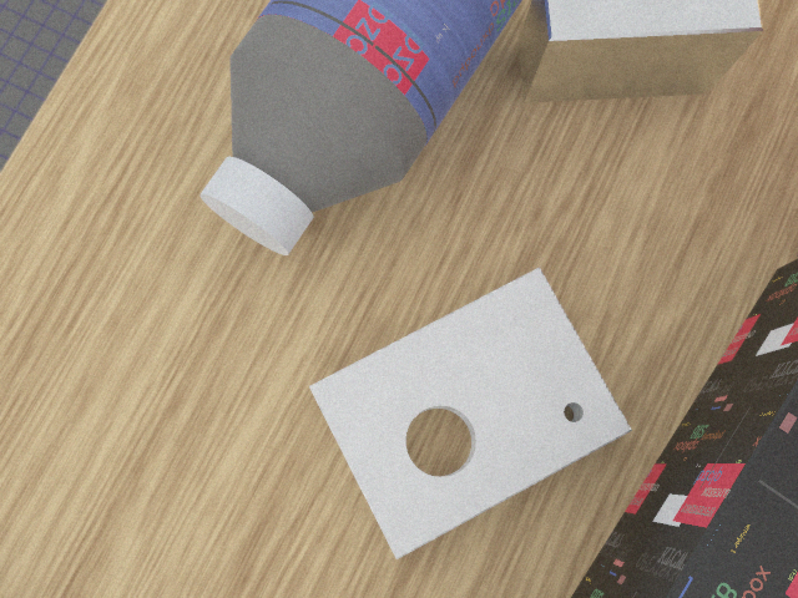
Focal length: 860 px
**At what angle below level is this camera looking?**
79°.

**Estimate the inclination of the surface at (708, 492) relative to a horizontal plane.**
90°.

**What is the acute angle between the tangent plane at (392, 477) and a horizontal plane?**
0°.

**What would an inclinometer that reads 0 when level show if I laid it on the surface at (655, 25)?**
1°.

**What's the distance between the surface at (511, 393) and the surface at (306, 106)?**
10.3 cm.

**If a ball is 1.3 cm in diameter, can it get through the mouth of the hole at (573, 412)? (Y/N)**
N.

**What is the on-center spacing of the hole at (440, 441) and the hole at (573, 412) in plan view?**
4.1 cm.

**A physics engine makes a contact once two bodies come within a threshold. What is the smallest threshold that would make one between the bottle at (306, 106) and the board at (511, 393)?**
3.8 cm.

